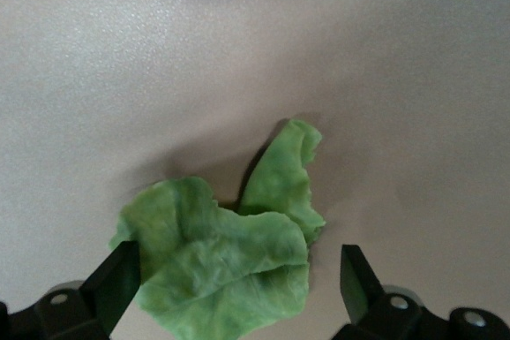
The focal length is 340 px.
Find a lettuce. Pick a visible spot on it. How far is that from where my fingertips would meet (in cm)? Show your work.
Where the fingertips would meet: at (240, 261), depth ≈ 16.4 cm
Lettuce: at (225, 273), depth ≈ 14.7 cm
Ahead = object depth - fingertip depth = 14.7 - 16.4 = -1.7 cm
Right of the fingertips ≈ -0.6 cm
Down from the fingertips ≈ -0.1 cm
Straight-line distance = √(ahead² + right² + down²) = √((-1.7)² + (-0.6)² + (-0.1)²) = 1.8 cm
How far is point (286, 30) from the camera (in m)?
0.128
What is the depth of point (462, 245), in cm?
16.9
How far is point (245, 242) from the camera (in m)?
0.144
